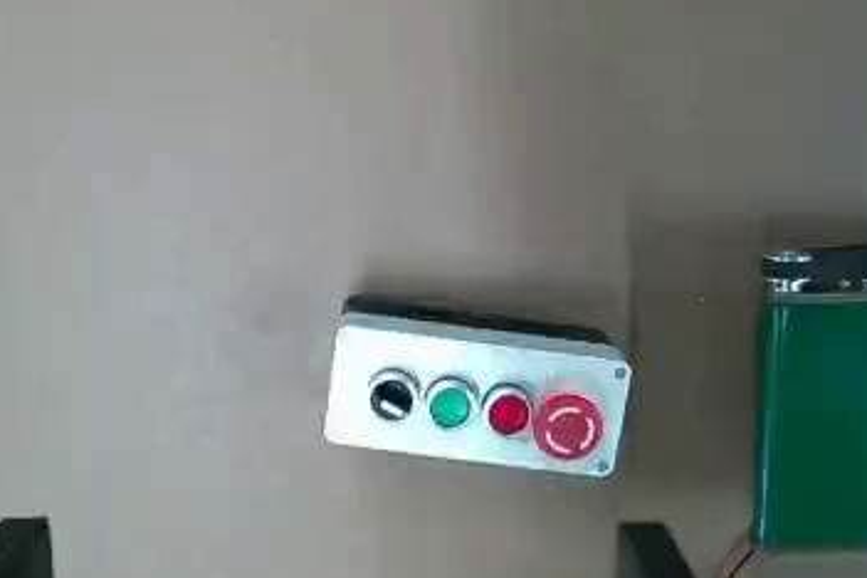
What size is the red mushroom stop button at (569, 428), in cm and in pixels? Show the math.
Physical size: about 3.7 cm
Opposite edges: (569, 393), (569, 460)
Size in pixels = 460 - 393 = 67 px
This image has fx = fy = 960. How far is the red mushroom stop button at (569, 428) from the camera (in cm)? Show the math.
Depth = focal length * physical size / size in pixels = 960 * 3.7 / 67 = 53.0 cm
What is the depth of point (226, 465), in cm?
62.7
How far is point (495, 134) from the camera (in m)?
0.592
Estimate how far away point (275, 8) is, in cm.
57.8
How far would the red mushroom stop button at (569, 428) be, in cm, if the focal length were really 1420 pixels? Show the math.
Depth = focal length * physical size / size in pixels = 1420 * 3.7 / 67 = 78.4 cm
